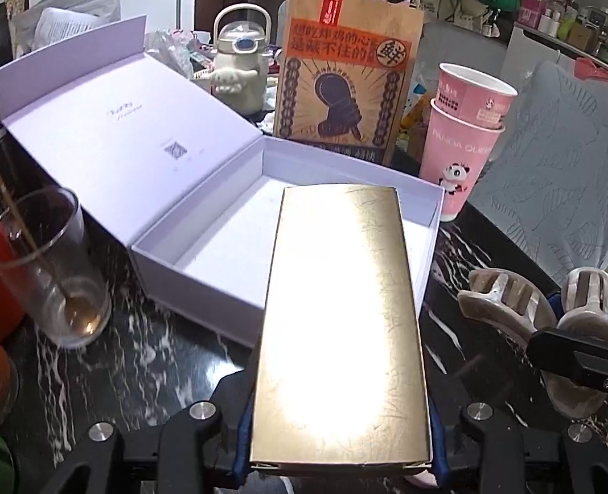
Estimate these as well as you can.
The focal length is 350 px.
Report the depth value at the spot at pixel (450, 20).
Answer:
About 74.2 in
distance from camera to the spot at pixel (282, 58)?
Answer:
About 13.6 in
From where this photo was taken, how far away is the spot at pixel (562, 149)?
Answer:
About 26.5 in
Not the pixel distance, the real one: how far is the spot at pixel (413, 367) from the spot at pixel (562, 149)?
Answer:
About 35.1 in
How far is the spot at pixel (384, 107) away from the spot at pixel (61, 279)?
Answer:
About 14.5 in
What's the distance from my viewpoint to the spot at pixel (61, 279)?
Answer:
About 7.9 in
